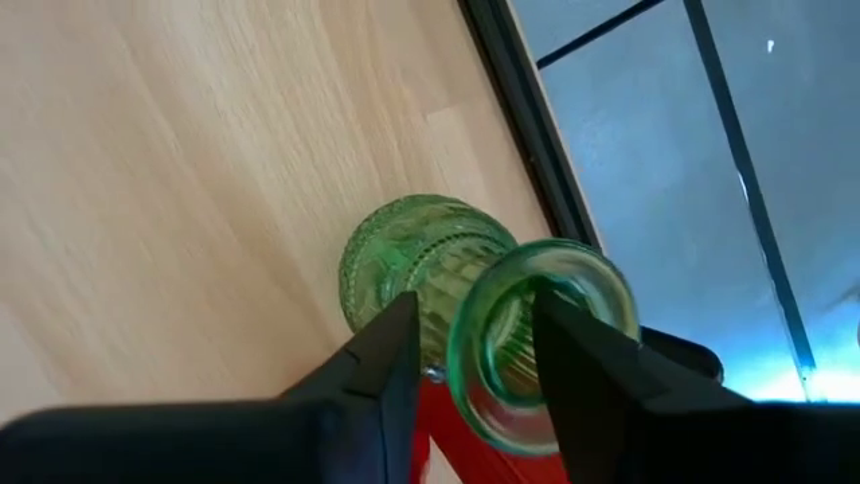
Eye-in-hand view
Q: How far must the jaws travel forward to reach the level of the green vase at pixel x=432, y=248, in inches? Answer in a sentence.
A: The along-axis distance from the fingertips to the green vase at pixel x=432, y=248 works out to 1.9 inches.
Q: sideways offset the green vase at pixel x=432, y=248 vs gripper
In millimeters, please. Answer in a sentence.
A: Taken left-right from the claw, the green vase at pixel x=432, y=248 is located 10 millimeters left.
